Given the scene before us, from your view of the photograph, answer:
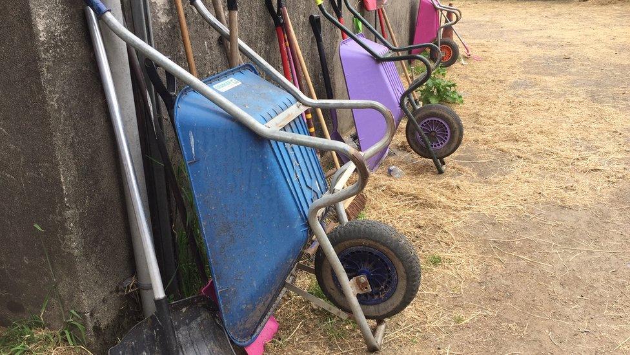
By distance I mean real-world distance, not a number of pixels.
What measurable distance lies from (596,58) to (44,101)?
26.5 ft

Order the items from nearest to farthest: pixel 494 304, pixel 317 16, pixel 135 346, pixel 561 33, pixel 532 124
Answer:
pixel 135 346, pixel 494 304, pixel 317 16, pixel 532 124, pixel 561 33

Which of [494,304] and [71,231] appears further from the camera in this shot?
[494,304]

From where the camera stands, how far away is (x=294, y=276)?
7.55 ft

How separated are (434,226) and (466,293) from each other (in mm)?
680

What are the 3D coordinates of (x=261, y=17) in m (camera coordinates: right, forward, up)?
(-0.32, 3.14, 0.97)

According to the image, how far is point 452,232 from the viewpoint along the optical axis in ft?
10.3

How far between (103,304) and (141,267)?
19 cm

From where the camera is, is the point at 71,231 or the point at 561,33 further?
the point at 561,33

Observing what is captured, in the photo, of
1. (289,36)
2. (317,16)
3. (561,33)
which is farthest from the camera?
(561,33)

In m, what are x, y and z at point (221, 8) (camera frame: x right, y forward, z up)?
(-0.43, 2.39, 0.78)

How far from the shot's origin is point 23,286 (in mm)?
1983

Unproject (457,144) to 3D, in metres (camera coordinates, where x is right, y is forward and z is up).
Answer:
(1.07, 3.85, 0.25)

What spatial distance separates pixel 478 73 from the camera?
7309mm

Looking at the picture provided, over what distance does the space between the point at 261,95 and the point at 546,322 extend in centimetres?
163

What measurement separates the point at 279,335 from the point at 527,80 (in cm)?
561

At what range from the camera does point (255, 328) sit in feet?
6.35

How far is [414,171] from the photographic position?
405 cm

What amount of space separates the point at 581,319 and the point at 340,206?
1240 millimetres

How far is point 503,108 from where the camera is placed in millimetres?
5539

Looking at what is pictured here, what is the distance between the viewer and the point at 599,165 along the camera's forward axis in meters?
3.97

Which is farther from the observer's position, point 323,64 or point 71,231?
point 323,64

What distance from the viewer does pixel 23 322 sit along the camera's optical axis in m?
2.02
